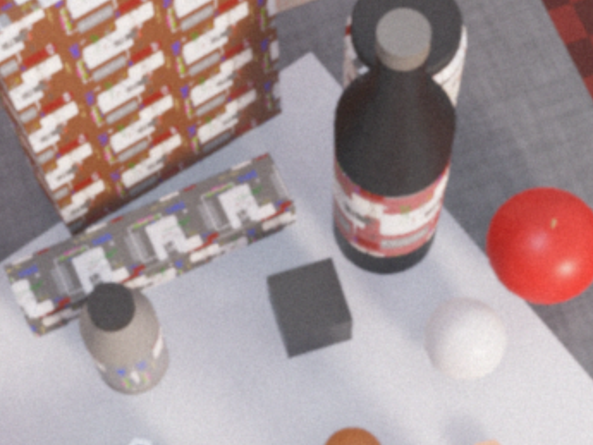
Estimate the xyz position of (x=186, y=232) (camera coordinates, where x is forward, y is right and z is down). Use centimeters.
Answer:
(108.5, -7.8, 0.7)

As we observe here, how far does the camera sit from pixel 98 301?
97.4cm

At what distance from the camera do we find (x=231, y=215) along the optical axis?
3.573ft

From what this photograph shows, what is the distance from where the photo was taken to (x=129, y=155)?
1066mm

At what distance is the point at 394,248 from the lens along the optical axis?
3.483ft

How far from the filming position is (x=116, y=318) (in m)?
0.969

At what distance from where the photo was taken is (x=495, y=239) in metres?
1.062

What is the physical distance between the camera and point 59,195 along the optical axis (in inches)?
41.45

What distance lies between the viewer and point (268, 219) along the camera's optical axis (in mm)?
1093

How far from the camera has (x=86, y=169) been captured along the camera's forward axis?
3.426 feet
